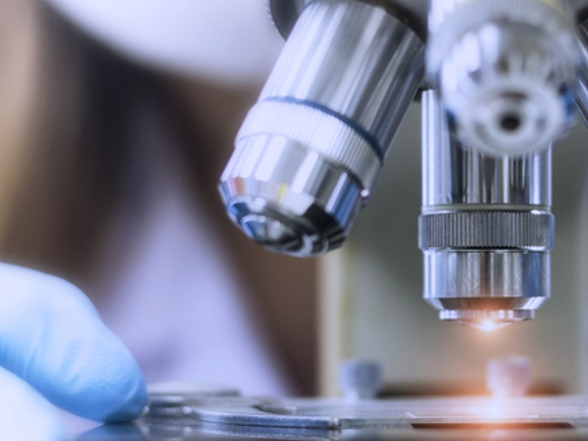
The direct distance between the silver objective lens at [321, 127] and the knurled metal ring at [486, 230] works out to 3.6 cm.
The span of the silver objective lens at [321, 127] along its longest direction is 4.3 cm.
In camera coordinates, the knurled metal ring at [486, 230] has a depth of 20.7 cm.
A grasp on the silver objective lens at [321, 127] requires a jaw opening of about 2.2 cm.
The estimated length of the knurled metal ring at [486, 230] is 2.3 cm.
